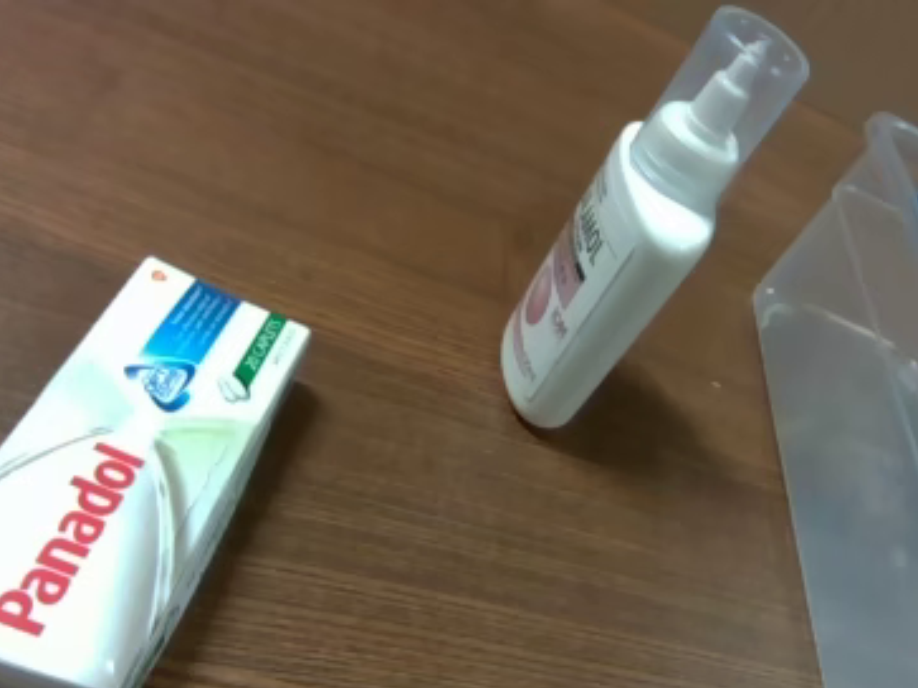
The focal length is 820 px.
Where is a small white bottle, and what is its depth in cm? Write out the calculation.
Pixel: (633, 241)
Edge pixels: (591, 187), (701, 254)
Size in pixels = √((701 − 591)² + (254 − 187)²) = 129 px
Actual size ≈ 3.9 cm
Distance from the camera = focal length × actual size ÷ size in pixels = 820 × 3.9 ÷ 129 = 24.8 cm
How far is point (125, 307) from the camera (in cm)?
22.3
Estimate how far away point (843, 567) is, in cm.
29.8
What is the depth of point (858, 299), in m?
0.329
